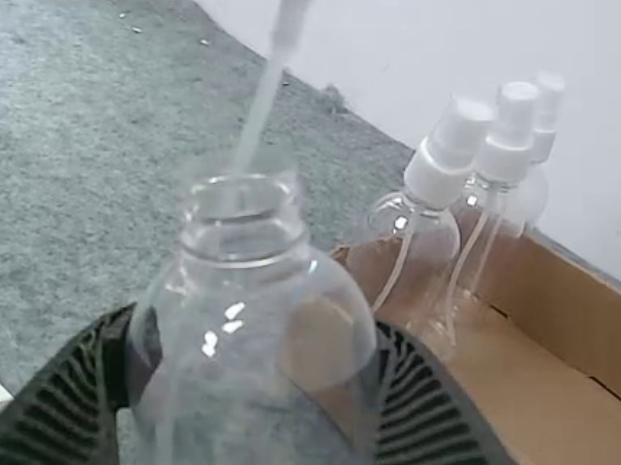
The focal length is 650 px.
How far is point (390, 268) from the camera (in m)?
0.264
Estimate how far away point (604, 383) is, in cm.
34.5
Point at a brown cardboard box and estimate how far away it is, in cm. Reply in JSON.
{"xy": [598, 393], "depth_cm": 34.5}
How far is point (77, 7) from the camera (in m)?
0.642
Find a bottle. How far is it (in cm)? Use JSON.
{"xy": [254, 357], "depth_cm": 10.4}
